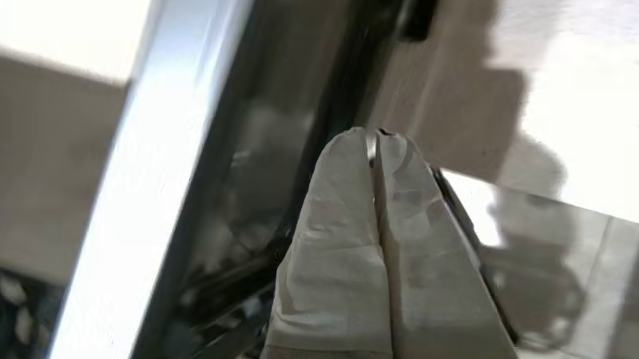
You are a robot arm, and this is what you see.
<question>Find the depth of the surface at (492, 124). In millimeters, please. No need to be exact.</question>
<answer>406mm</answer>
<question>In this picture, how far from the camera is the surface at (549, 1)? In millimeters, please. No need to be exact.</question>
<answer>389mm</answer>
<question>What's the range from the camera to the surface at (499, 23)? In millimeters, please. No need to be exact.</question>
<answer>401mm</answer>
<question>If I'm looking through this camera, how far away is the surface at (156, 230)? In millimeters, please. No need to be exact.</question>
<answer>177mm</answer>
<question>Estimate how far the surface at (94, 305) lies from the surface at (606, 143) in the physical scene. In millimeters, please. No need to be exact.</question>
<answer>365mm</answer>
